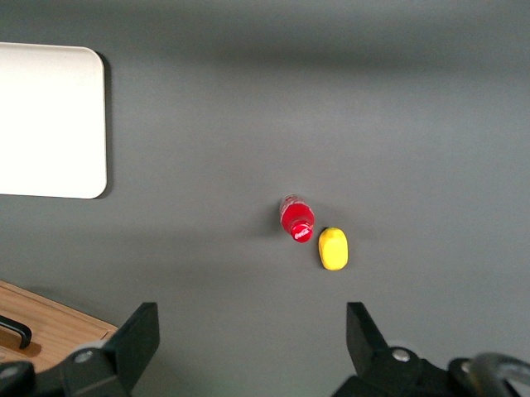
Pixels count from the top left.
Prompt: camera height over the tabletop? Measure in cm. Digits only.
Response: 59

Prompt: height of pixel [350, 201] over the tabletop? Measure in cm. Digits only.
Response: 0

